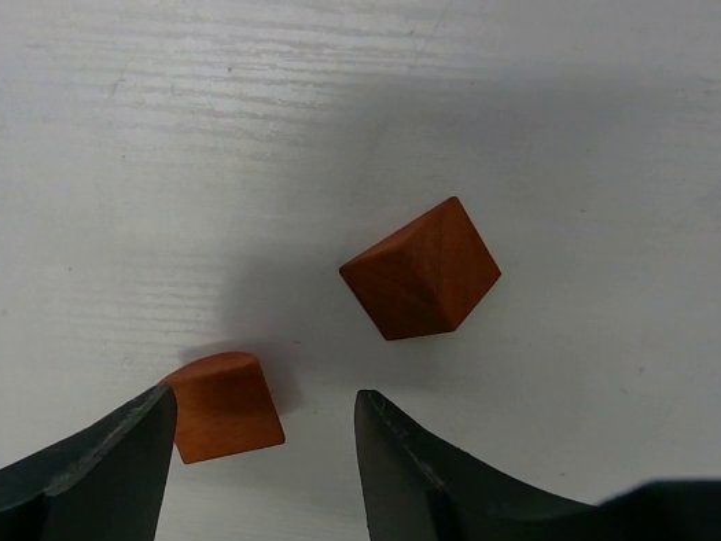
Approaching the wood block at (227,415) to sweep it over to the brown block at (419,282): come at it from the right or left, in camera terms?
left

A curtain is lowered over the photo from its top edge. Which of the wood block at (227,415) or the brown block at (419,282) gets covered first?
the brown block

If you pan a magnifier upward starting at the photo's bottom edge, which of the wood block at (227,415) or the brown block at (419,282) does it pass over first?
the wood block

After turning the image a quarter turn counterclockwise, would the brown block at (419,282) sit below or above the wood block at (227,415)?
above

